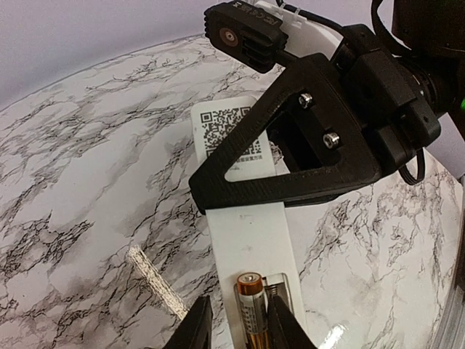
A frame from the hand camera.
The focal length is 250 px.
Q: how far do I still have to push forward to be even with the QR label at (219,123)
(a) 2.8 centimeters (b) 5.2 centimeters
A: b
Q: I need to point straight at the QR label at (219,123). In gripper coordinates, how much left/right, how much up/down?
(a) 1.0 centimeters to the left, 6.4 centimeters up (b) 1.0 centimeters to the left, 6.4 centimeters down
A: a
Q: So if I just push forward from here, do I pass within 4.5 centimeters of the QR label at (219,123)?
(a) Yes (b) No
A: b
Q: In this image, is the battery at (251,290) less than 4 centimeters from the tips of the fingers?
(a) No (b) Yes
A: b
